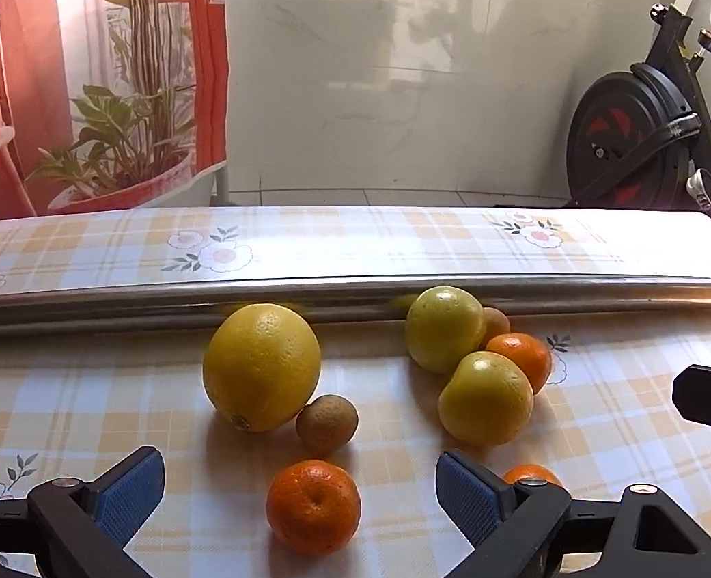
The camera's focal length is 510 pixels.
When you look at this picture and think about how far things are from the camera, which would you say is nearer, the surface at column 390, row 554 or the surface at column 131, row 258?
Answer:
surface at column 390, row 554
Is the surface at column 558, row 87 farther from the camera than the surface at column 128, row 173, or is it the other way around?
Answer:
surface at column 558, row 87
From the camera's point of view, is the surface at column 168, row 111 or the surface at column 536, row 162 farther away?
Answer:
surface at column 536, row 162
So how far away from us is the surface at column 565, row 117 in this picture? In centimetres, please. Digits only.
Answer:
144.6
How far does the surface at column 390, row 554 sit from the surface at column 565, row 117? In centimetres, please. Digits only.
Answer:
154.9
For the log: distance between the surface at column 128, row 173 and the surface at column 536, row 162? In centimetres, please. Digits only.
Answer:
120.7
